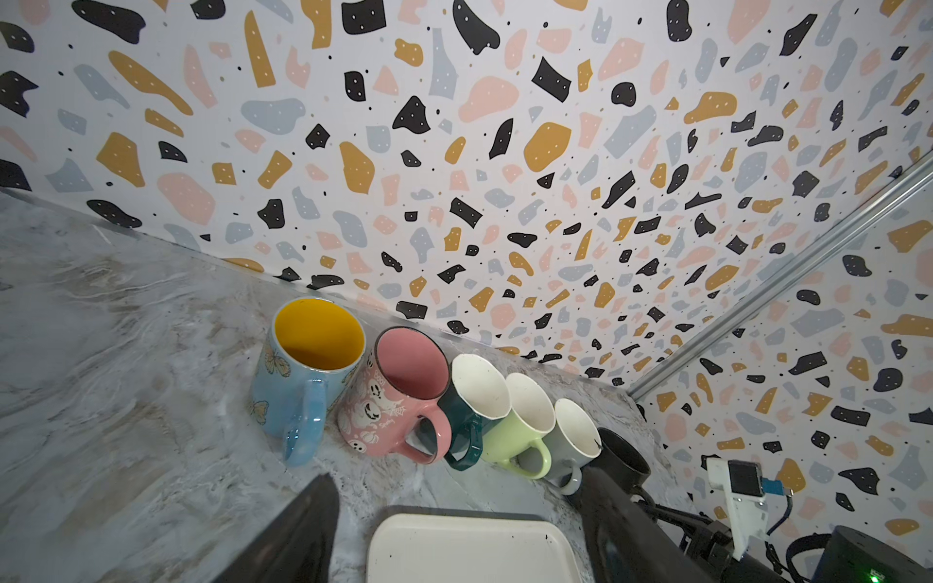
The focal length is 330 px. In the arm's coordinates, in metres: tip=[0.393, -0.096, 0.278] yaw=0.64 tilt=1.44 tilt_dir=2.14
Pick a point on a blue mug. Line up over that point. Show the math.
Blue mug: at (303, 373)
Going straight down, the gripper lands: below the picture
Gap right in the picture ≈ -0.057 m
Gap up in the picture ≈ 0.146 m
Picture right, in the arm's axes = (cos(yaw), sin(yaw)) = (cos(0.64), sin(0.64)) = (0.802, 0.597)
Picture up, in the arm's axes = (-sin(yaw), cos(yaw)) = (-0.597, 0.802)
Move = gap right * picture right + gap up * picture up = -0.057 * (0.802, 0.597) + 0.146 * (-0.597, 0.802) = (-0.133, 0.083) m
Target = tip + move = (0.393, -0.096) + (-0.133, 0.083) = (0.260, -0.013) m
Distance to move = sqrt((-0.133)^2 + 0.083^2) = 0.157 m
Already lined up (within 0.02 m)? 0.157 >= 0.02, so no
